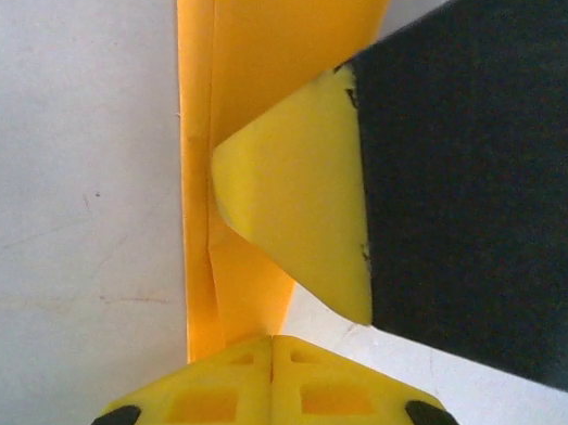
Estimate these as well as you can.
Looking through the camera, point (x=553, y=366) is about 48 millimetres away.
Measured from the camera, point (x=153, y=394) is 67 millimetres away.
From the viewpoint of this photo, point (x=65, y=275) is 74 millimetres away.
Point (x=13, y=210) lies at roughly 68 millimetres from the camera.
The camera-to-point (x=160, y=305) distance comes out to 86 millimetres.
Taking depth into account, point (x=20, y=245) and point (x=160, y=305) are 29 millimetres apart.
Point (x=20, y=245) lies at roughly 69 millimetres from the camera.
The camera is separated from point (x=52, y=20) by 67 millimetres.
